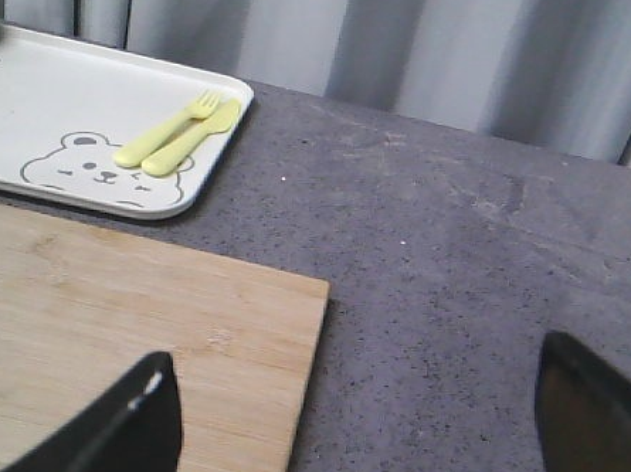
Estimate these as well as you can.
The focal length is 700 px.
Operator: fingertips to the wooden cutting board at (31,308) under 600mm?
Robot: yes
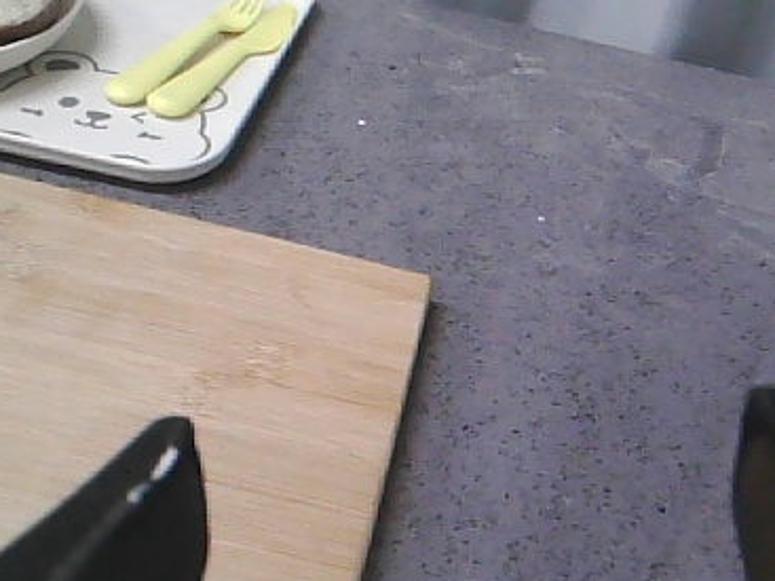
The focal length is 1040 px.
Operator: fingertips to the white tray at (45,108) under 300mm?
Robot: no
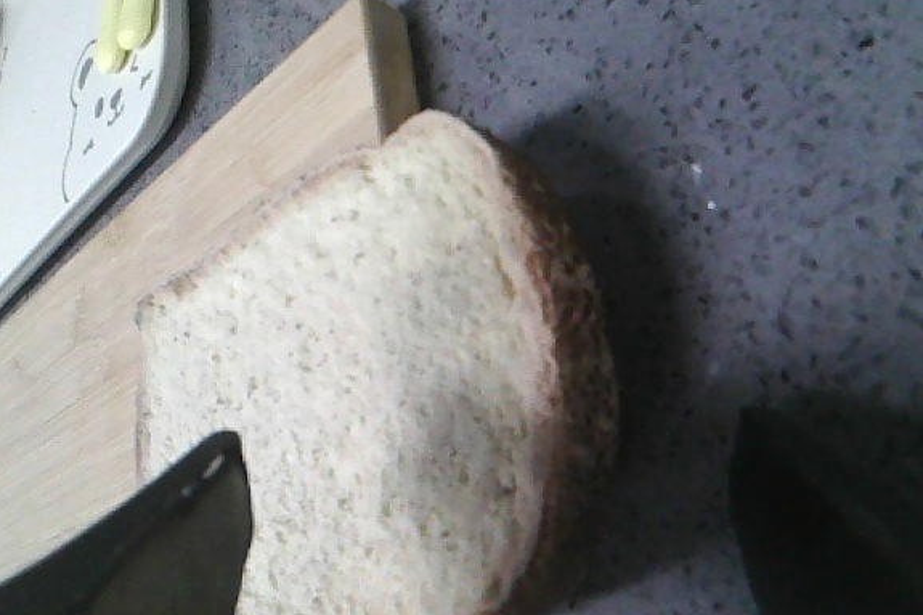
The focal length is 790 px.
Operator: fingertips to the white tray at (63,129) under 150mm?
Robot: no
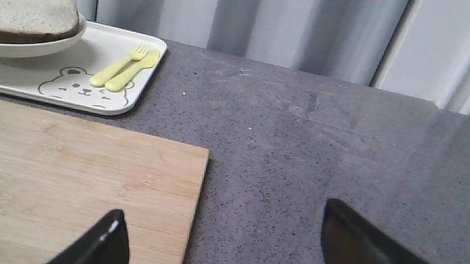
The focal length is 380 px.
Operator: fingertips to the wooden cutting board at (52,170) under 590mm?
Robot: yes
